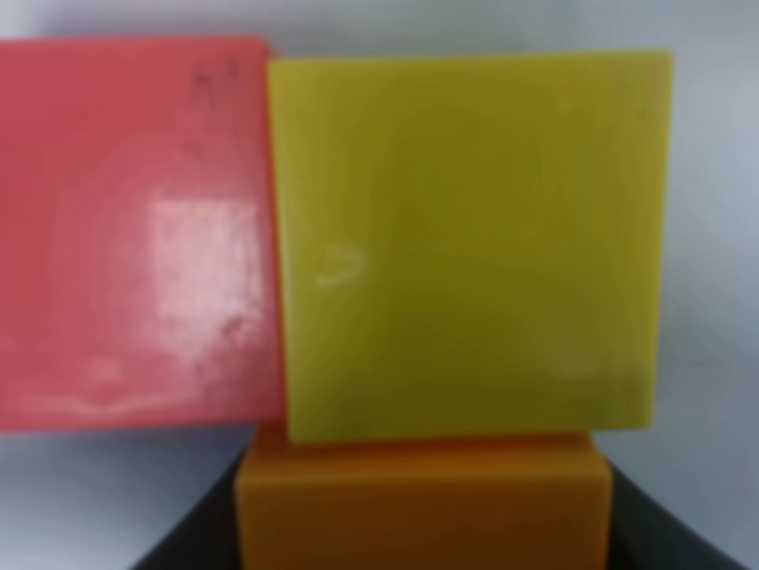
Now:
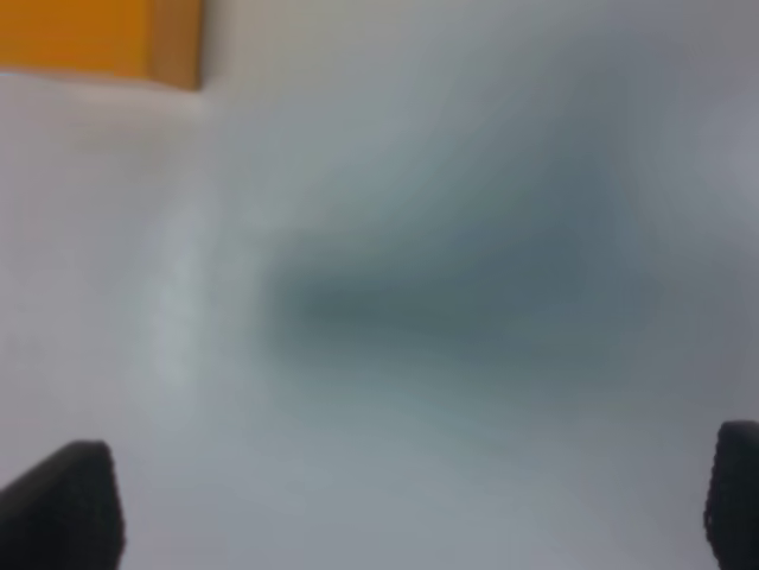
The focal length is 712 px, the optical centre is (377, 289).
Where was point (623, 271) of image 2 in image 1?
out of view
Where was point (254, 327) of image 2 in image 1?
out of view
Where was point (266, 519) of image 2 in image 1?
out of view
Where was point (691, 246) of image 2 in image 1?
out of view
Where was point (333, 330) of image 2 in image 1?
out of view
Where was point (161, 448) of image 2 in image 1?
out of view
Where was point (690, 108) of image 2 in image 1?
out of view
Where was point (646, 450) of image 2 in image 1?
out of view
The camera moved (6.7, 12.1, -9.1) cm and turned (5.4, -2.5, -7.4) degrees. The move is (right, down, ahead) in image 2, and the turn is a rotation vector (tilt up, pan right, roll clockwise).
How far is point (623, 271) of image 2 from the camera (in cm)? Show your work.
In image 1: out of view, so can't triangulate
Depth ≈ 20.0 cm
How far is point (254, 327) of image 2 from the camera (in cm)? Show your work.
In image 1: out of view, so can't triangulate
Depth ≈ 21.0 cm
